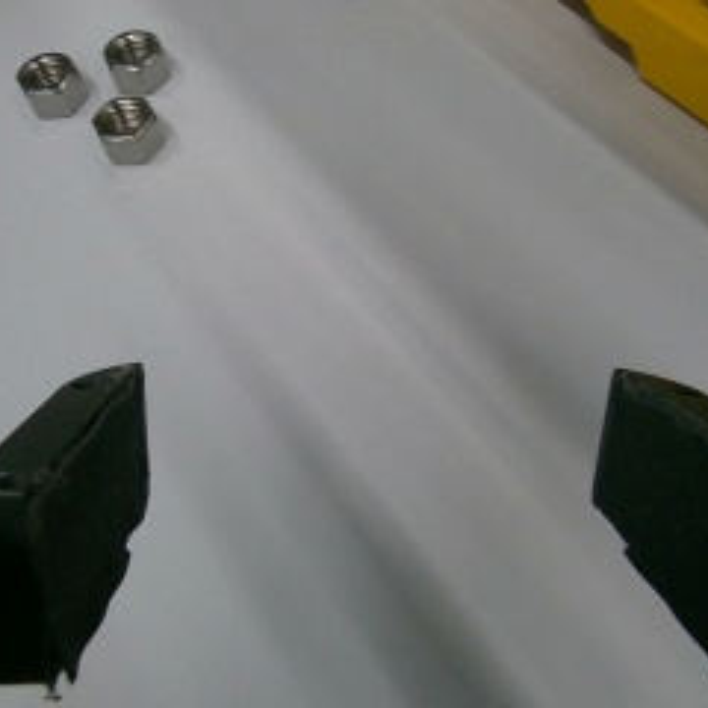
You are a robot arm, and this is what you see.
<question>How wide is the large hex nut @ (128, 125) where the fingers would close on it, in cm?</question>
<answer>I'd say 2 cm.</answer>
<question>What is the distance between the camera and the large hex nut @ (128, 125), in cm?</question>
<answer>Approximately 23 cm.</answer>
